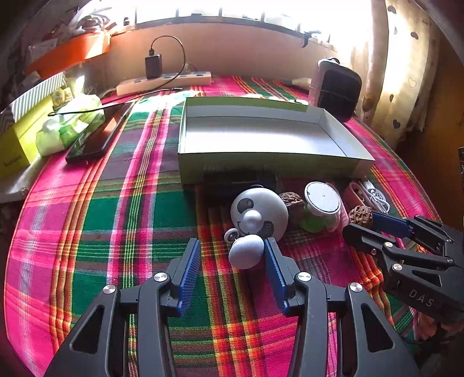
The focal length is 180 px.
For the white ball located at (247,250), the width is 2 cm.
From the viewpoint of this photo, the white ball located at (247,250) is 11 cm away.
